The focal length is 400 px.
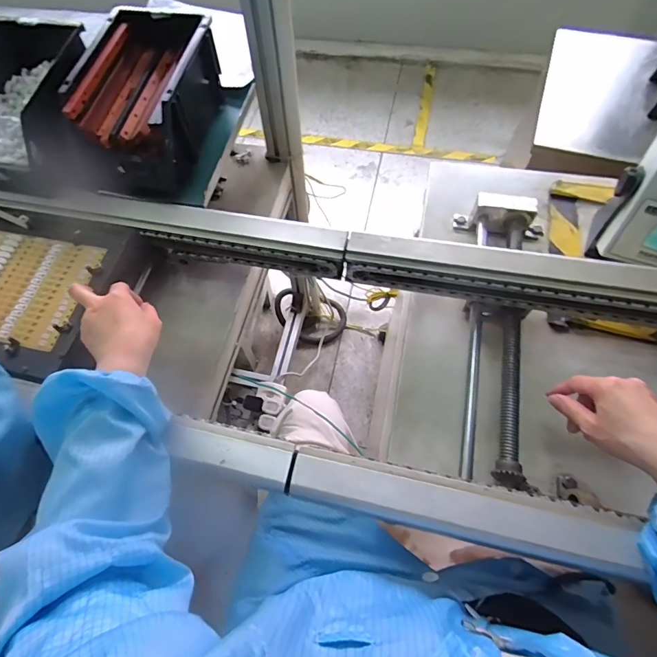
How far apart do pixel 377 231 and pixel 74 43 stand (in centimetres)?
107.7

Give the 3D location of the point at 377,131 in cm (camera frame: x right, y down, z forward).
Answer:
(20.6, -85.5, 179.8)

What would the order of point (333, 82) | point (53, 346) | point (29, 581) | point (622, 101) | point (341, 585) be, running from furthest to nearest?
1. point (333, 82)
2. point (622, 101)
3. point (53, 346)
4. point (341, 585)
5. point (29, 581)

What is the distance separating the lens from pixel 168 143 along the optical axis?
1.732ft

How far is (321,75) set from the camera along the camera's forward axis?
6.278 feet

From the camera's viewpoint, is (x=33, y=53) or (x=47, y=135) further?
(x=33, y=53)

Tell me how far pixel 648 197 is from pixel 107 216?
71.5cm

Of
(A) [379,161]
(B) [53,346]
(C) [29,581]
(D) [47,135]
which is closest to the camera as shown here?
(C) [29,581]

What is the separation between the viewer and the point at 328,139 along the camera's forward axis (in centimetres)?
173.4

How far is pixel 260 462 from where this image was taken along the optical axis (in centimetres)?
40.1

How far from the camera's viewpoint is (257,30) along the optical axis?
571 millimetres

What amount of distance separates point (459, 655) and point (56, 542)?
284 mm

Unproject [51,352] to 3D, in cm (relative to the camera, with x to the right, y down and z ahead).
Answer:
(-33.7, 3.0, 46.5)

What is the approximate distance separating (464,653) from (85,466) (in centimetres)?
31.6

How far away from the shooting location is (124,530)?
12.70 inches

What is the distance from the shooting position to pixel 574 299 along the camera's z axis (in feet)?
1.632

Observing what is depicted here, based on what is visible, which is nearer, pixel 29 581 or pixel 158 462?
pixel 29 581

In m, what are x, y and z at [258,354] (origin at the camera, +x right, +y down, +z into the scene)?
(-0.229, 0.087, 1.278)

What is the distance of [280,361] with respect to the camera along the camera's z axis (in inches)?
43.36

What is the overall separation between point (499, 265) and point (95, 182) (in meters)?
0.564

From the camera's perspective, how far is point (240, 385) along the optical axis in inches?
41.87

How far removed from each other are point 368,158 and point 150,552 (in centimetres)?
168.6

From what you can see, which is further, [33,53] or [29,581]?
[33,53]
